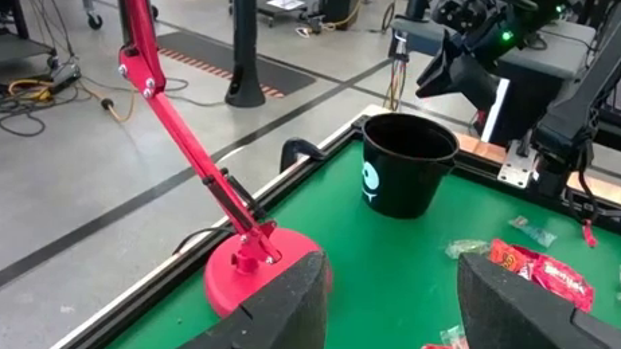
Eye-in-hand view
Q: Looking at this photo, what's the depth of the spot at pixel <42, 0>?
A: 156 in or so.
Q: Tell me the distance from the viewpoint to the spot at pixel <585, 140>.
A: Depth: 25 in.
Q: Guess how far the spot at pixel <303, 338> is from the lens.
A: 3 in, roughly.
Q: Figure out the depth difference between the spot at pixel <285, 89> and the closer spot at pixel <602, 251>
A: Around 100 in, I think.
